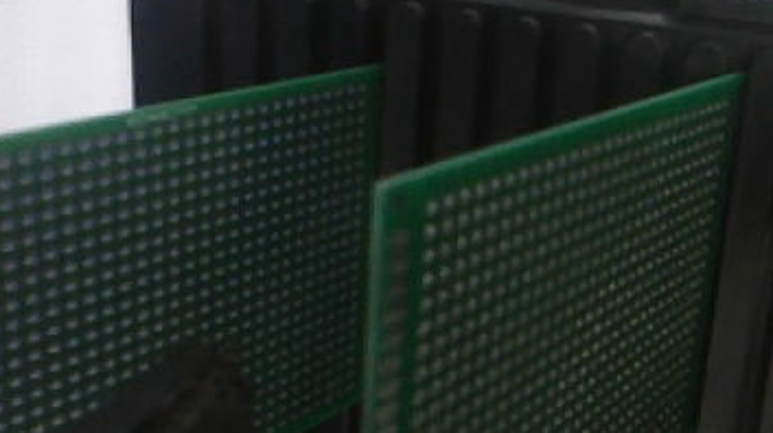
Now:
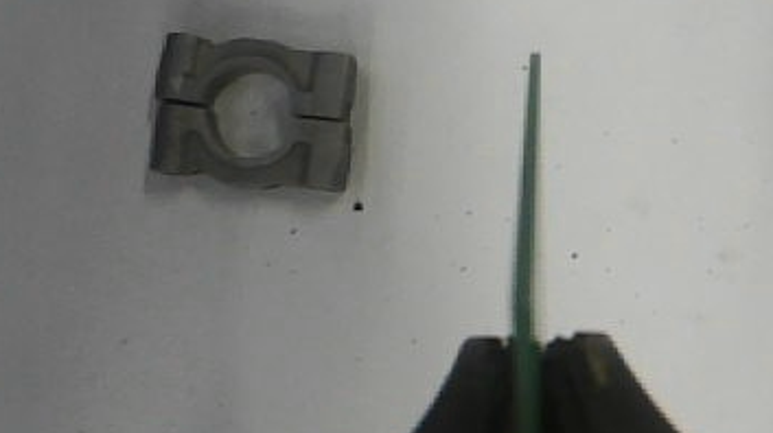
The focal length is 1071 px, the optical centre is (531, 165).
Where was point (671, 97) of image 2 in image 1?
out of view
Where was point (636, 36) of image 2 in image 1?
out of view
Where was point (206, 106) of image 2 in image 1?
out of view
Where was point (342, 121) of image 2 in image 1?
out of view
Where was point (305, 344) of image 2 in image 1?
out of view
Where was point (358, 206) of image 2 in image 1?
out of view
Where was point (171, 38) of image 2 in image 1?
out of view
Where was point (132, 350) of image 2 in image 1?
out of view
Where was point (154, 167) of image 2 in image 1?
out of view
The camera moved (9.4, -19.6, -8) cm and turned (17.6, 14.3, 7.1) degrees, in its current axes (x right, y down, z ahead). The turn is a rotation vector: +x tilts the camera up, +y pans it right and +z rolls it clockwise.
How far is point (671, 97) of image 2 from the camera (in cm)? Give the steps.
Same point in image 1: out of view, so can't triangulate
Depth ≈ 30.2 cm
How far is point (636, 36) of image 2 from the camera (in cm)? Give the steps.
Same point in image 1: out of view, so can't triangulate
Depth ≈ 30.4 cm
